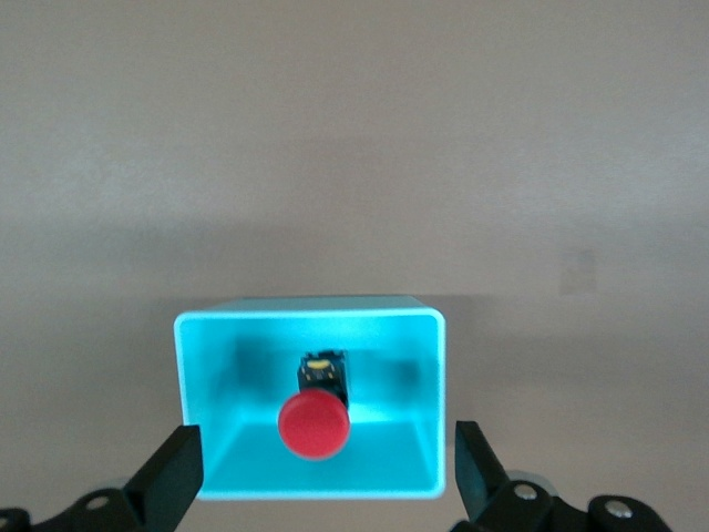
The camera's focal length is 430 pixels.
Estimate depth: the cyan tray at (427, 399). about 26.5 cm
Camera-to-red button at (314, 421) range? about 22.4 cm
distance camera the spot at (98, 193) about 29.0 cm
dist the spot at (153, 417) to the red button at (314, 421)? about 15.5 cm
Figure out whether the spot at (69, 196) or the spot at (181, 504) is nearer the camera. the spot at (181, 504)
